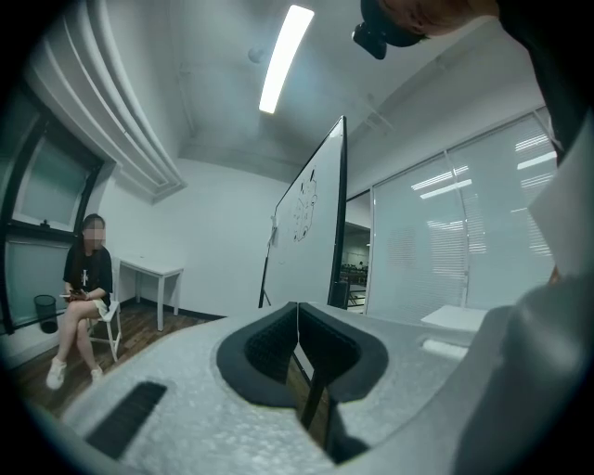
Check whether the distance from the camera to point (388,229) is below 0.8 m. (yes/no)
No.

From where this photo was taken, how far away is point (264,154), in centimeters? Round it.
252 cm.

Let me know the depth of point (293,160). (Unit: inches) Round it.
107 in.

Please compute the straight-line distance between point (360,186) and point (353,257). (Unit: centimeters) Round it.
148 cm.

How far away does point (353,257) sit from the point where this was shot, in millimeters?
2909 mm.

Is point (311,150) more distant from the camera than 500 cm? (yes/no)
No.

